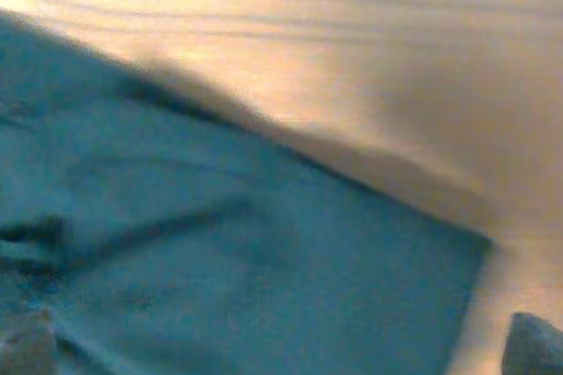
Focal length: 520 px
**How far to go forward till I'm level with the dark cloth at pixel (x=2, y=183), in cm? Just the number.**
18.7

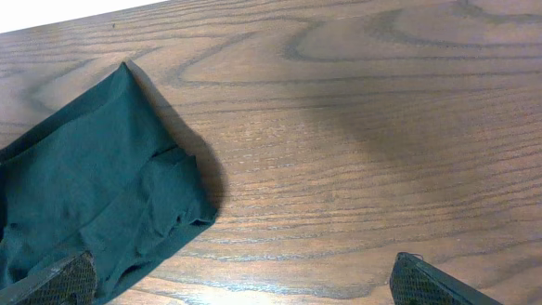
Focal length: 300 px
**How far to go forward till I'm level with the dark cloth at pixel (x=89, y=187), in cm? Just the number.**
20.8

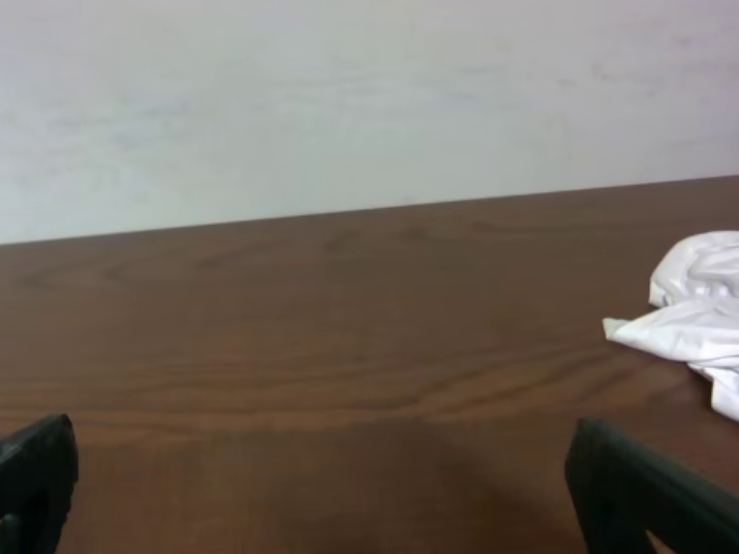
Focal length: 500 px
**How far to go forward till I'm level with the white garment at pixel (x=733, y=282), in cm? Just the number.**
26.6

